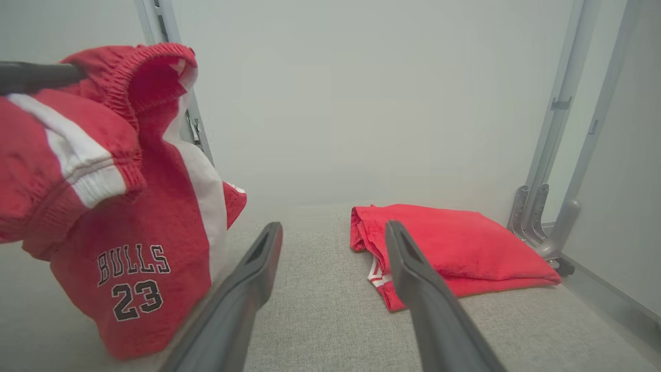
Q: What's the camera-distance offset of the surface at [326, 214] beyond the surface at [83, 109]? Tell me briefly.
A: 31.2cm farther.
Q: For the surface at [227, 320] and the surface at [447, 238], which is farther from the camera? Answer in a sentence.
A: That would be the surface at [447, 238].
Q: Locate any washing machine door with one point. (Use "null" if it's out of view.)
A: null
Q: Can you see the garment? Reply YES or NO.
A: YES
